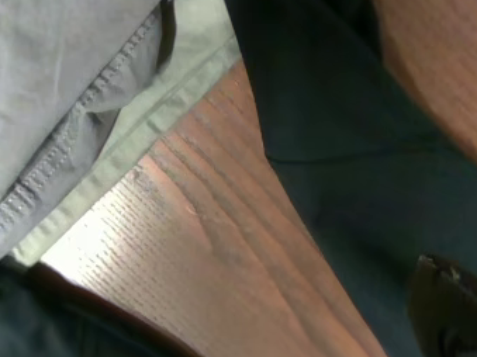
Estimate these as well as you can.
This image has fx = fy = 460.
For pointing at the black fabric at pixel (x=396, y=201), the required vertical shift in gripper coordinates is down.
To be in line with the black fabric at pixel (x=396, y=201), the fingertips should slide 4.4 inches to the right.
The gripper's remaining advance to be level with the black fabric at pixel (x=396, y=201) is 5.2 inches.
